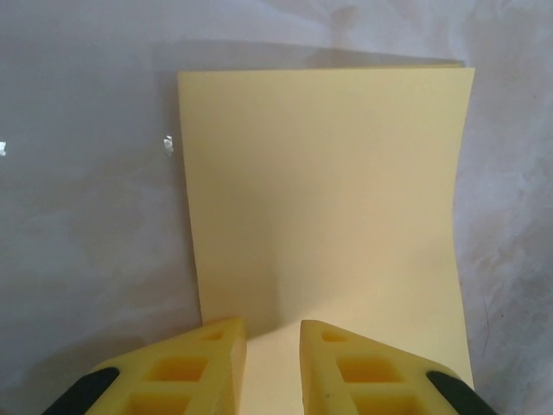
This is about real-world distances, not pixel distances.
how far pixel (264,165) from pixel (392,373)
Round it. Tell me briefly.

5 centimeters or so.

which one closer to camera, pixel (198,47) or pixel (364,276)? Tell me briefly.

Should be pixel (198,47).

What's the camera's distance to pixel (87,81)? Round it. Tell me briefly.

Estimated at 6 centimeters.

What's the z-distance of pixel (301,127) from the camera? Round it. Tell me briefly.

Roughly 9 centimeters from the viewpoint.

What's nearer the camera in this picture, pixel (515,270) or pixel (392,373)? Answer in a sentence.

It's pixel (392,373).

Q: distance between pixel (515,270) and pixel (198,47)? Round it. Answer in a sentence.

The distance is about 17 centimeters.

Pixel (264,165) — depth? Round it. Tell me briefly.

Somewhere near 8 centimeters.

Please compute the straight-line distance between pixel (301,127) and pixel (364,276). Round it. Tell me briefly.

Close to 5 centimeters.

